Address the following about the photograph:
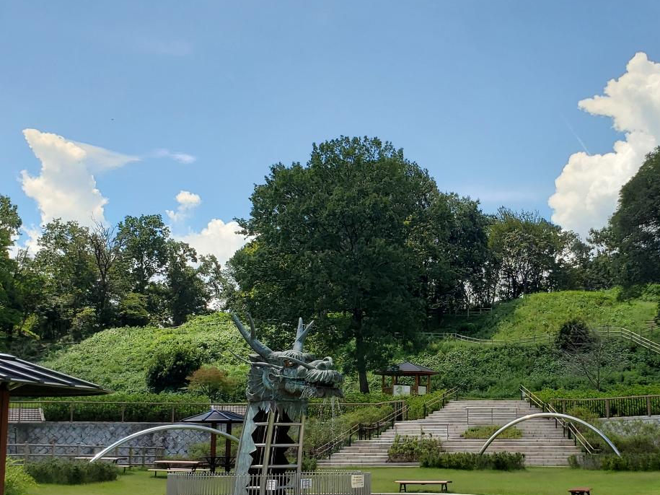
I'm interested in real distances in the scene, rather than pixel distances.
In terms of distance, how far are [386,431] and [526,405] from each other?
7316mm

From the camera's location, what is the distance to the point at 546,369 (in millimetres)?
51193

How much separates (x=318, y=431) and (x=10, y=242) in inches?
1313

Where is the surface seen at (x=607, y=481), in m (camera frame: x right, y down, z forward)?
(7.90, 6.71, 22.60)

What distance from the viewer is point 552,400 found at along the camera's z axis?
36.3 meters

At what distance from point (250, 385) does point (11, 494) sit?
6.77 m

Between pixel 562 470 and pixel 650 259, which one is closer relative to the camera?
pixel 562 470

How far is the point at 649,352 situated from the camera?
49657 millimetres

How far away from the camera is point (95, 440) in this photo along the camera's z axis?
38492mm

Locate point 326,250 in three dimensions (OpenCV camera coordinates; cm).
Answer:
(-7, 16, 4462)

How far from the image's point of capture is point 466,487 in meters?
22.6

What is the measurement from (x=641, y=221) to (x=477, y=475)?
29607mm

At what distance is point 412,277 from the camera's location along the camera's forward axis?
147ft

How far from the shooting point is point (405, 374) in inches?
1835

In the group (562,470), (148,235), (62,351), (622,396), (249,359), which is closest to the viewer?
(249,359)

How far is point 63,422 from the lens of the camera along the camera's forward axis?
38250mm

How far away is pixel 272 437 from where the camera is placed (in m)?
18.2

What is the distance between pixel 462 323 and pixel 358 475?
5424 cm

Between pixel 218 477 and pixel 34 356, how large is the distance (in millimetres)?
52004

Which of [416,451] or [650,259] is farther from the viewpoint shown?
[650,259]

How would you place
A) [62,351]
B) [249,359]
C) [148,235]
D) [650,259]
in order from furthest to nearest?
[148,235] > [62,351] > [650,259] > [249,359]

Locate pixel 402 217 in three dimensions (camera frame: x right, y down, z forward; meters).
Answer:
(4.18, -1.69, 47.59)
